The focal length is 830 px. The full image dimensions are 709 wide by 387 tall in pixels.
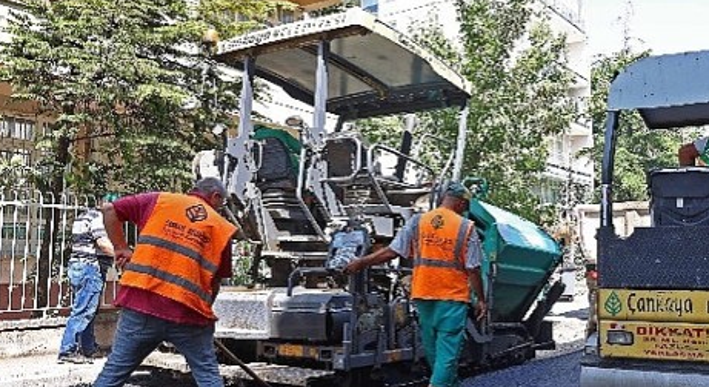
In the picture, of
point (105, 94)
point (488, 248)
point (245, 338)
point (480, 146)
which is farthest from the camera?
point (480, 146)

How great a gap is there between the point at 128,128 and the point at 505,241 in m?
4.21

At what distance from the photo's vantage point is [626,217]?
11.7m

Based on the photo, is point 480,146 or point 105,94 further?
point 480,146

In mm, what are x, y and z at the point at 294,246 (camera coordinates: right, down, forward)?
(-476, 423, 6641)

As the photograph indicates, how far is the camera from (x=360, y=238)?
5.90 m

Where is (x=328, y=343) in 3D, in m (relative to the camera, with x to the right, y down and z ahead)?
(-0.18, 1.04, 5.78)

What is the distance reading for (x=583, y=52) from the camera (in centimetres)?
3343

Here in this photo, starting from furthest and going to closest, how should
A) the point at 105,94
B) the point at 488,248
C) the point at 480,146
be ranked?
the point at 480,146 → the point at 105,94 → the point at 488,248

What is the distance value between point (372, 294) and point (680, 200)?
7.80 ft

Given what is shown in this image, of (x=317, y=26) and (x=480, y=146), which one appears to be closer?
(x=317, y=26)

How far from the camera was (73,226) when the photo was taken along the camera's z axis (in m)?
8.11

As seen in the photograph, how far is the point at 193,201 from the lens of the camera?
455 centimetres

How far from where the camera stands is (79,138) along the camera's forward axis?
9.24 m

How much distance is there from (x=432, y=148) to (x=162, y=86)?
393 cm

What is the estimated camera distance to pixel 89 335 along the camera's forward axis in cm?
770

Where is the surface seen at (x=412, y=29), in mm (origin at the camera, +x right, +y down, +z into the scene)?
(1031, -2882, 14614)

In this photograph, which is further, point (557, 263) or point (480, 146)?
point (480, 146)

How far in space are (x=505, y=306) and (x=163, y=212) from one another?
14.7 ft

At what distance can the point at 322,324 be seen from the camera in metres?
5.67

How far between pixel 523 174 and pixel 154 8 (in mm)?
6225

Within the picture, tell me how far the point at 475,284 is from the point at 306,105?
295 cm

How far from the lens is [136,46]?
29.1 ft
